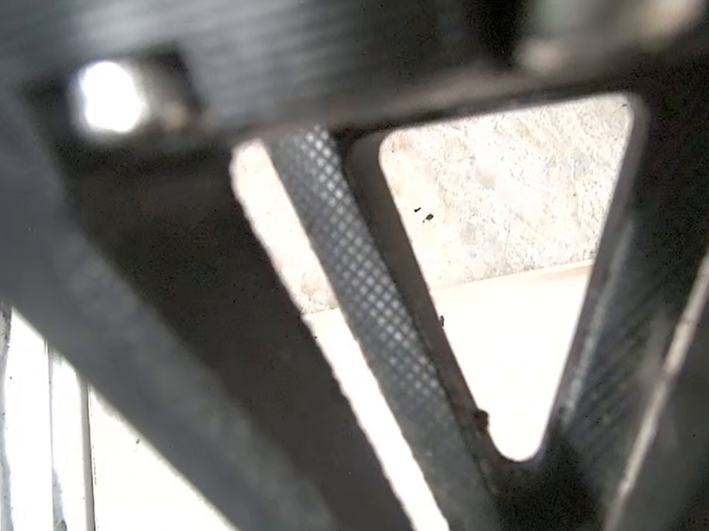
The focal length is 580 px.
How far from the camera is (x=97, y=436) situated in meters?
0.33

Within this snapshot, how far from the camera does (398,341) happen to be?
78 millimetres

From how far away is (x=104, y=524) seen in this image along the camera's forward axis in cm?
31.7

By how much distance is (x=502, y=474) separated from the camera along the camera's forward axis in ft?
0.26

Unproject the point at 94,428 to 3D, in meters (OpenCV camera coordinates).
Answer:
(-0.149, 0.087, 0.331)

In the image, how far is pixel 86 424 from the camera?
334 mm

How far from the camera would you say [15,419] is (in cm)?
33.4

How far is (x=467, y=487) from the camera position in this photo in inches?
3.07

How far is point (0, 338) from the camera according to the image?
34.8 centimetres

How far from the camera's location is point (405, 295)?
0.08 metres
